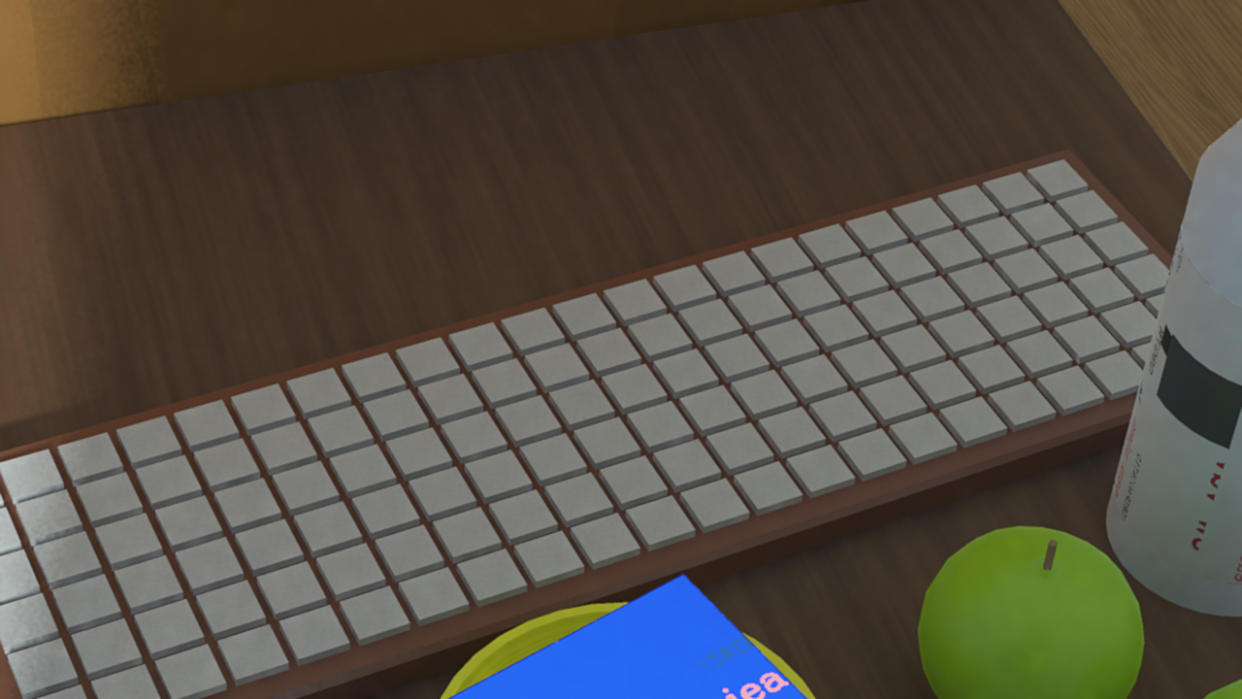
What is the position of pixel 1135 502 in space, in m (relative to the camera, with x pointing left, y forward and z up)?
(-0.160, 0.790, -0.047)

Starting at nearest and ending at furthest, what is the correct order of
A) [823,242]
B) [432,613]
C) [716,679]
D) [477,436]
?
[716,679], [432,613], [477,436], [823,242]

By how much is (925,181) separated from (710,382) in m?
0.156

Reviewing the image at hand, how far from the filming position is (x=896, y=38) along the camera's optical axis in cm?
101.0

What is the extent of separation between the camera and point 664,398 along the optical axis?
0.830m

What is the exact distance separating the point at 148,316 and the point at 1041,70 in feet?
1.197

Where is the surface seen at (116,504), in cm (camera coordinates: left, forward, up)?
(15.5, 78.1, -4.7)

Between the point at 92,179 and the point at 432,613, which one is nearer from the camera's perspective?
the point at 432,613

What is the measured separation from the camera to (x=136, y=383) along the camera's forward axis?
84.5 centimetres

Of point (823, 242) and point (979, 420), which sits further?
point (823, 242)

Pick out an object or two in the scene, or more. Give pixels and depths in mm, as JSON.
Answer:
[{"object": "keyboard", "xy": [577, 448], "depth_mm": 813}]

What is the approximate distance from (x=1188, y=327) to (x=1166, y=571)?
0.302 ft

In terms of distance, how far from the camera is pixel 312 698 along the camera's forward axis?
739 millimetres

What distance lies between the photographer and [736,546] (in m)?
0.787

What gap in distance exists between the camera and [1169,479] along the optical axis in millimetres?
770

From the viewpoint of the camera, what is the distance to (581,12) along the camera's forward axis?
3.254 feet

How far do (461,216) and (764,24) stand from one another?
170 millimetres

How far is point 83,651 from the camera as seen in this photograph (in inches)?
29.05
